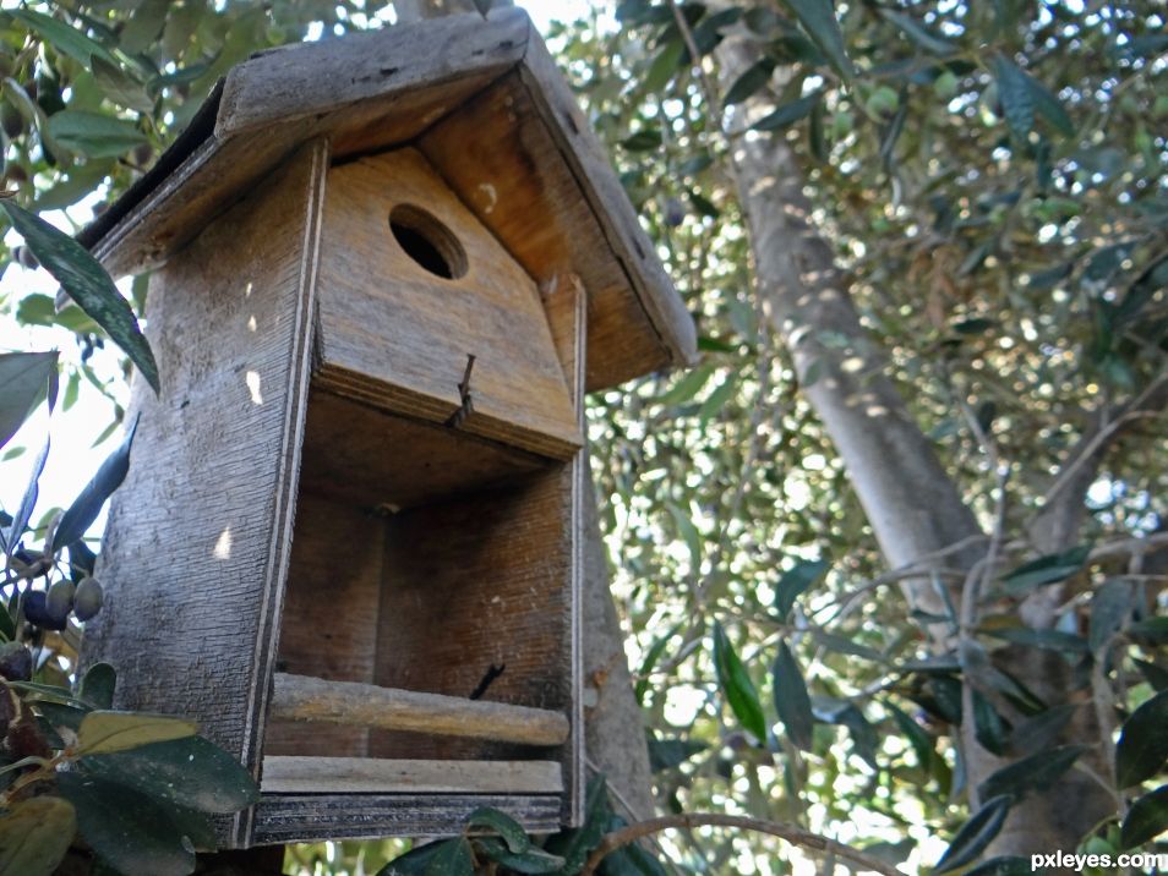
**depth of the birdhouse base board @ (389,814)**
The depth is 50.0 centimetres.

**What is the longest measurement of the weathered wood plank @ (217,471)?**
Roughly 22.9 centimetres at its longest.

**Could you tell me the width of the wooden birdhouse @ (376,426)?**
Somewhere near 19.9 centimetres.

**I'm curious how long the wooden birdhouse @ (376,426) is.**
About 29.1 centimetres.

**Estimate the distance from the camera to the weathered wood plank @ (217,471).**
Around 53.1 centimetres.

